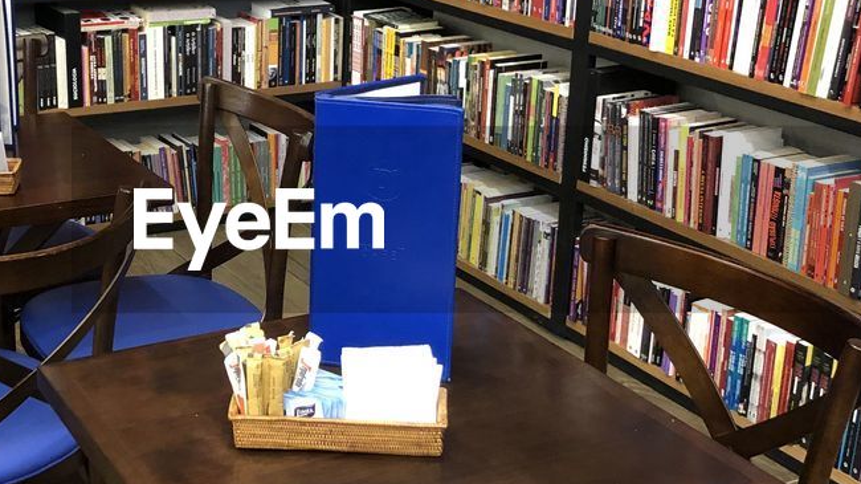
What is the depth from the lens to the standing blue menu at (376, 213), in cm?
152.4
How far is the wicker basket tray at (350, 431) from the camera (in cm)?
145.8
